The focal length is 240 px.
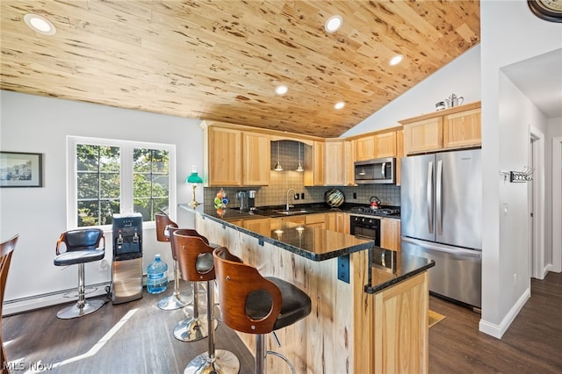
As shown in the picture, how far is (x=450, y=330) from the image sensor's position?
2.34 metres

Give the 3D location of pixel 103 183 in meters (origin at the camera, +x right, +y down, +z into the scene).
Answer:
(-2.40, -0.05, 3.27)

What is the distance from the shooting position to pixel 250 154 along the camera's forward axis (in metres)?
3.92

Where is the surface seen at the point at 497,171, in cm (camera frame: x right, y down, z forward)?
(202, -14, 225)

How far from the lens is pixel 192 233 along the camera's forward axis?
7.33ft

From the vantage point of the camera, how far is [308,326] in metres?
1.41

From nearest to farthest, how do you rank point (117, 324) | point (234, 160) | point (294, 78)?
point (117, 324) < point (294, 78) < point (234, 160)

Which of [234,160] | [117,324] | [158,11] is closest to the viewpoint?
[158,11]

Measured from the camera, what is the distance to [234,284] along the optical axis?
1.14m

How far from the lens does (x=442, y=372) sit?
1.82 m

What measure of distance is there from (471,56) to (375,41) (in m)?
1.68

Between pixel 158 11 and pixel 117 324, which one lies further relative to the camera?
pixel 117 324

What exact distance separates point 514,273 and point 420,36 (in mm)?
2949

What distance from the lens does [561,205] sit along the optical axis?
374 centimetres

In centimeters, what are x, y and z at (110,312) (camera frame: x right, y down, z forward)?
(-193, 142, 273)

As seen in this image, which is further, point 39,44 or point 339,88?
point 339,88

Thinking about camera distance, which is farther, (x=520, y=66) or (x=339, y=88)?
(x=339, y=88)

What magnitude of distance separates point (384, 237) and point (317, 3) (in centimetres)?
313

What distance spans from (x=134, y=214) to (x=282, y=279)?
2.49m

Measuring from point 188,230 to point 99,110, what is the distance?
2.23m

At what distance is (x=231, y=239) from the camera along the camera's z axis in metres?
2.39

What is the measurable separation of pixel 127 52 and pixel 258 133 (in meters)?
2.03

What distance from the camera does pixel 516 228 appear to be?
267 centimetres
